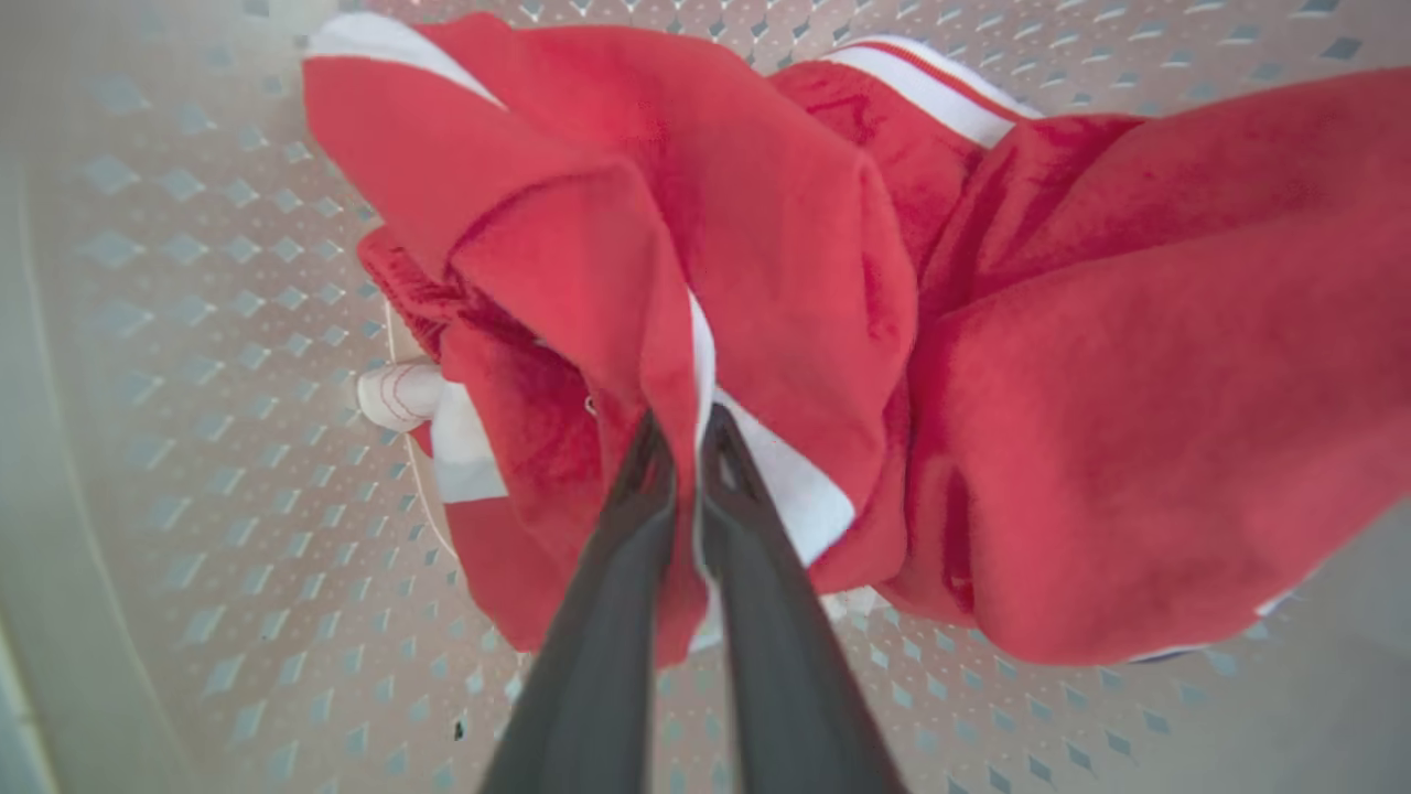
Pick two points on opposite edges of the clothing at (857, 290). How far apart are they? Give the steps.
Physical size ≈ 14.6 cm
Endpoints: (855, 585), (860, 42)
Size in the image = √((860 − 855)² + (585 − 42)²) = 543 px
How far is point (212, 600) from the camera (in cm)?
10.3
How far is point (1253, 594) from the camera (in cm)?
9.0
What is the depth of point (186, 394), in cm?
10.2
